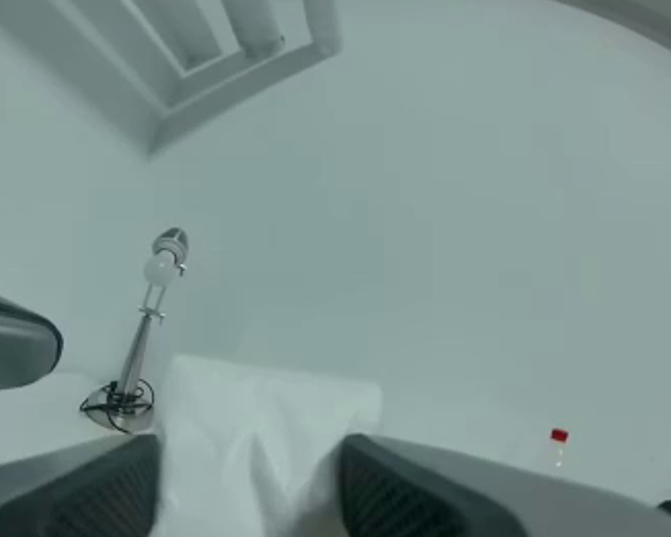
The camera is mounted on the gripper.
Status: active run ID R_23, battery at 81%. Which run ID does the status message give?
The status message gives the run ID as R_23.
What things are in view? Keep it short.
A lamp with a dark cord, white cloth or tissue, a clear bottle with a red cap, gripper fingers, a pale wall.
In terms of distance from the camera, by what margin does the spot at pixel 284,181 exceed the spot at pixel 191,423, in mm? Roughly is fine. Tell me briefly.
I'd say 691 mm.
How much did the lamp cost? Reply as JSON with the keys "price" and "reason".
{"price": null, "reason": "The photo doesn't show what the lamp cost."}
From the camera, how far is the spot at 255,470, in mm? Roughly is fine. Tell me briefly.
It's roughly 84 mm from the lens.
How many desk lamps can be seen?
One desk lamp.
